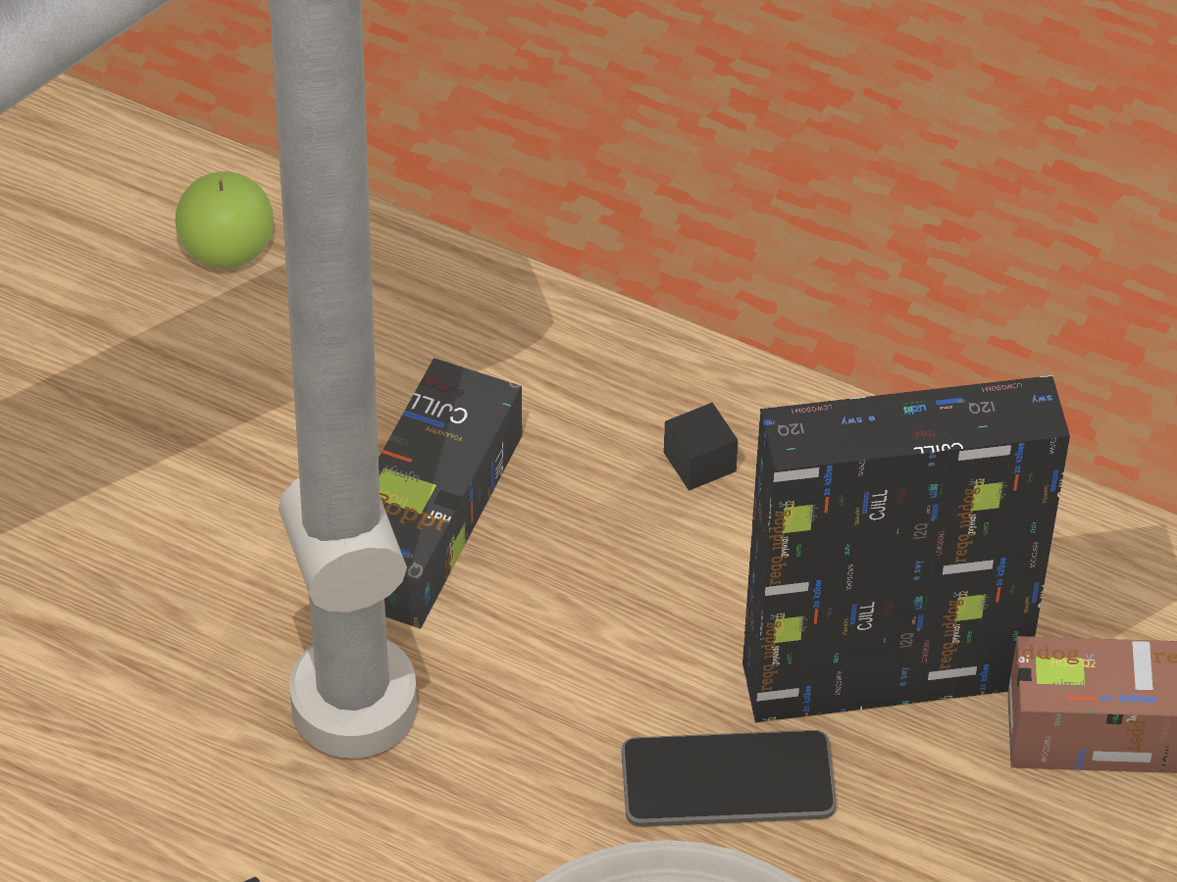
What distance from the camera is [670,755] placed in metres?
2.601

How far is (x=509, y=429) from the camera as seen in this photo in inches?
107.72

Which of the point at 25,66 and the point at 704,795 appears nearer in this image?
the point at 25,66

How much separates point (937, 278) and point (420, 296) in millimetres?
1096

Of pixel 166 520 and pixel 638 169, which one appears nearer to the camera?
pixel 166 520

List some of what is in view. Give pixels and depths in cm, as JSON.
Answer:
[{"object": "phone", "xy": [728, 778], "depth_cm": 259.0}]

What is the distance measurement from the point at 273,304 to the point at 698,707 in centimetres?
47.1

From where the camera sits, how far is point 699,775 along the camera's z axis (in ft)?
8.501

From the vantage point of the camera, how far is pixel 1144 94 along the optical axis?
4000 mm

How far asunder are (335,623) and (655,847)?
0.259 metres

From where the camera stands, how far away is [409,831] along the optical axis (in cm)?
257.2

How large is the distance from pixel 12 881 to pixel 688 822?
1.473 feet

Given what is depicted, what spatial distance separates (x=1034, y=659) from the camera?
257.6 cm

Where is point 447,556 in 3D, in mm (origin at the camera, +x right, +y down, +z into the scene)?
(-98, 80, 2681)

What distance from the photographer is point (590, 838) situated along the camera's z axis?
2.570 m

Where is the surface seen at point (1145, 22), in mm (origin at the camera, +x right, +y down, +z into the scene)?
(586, -442, 4064)

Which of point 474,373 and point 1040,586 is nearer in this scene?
point 1040,586

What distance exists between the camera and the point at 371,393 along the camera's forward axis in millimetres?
2344
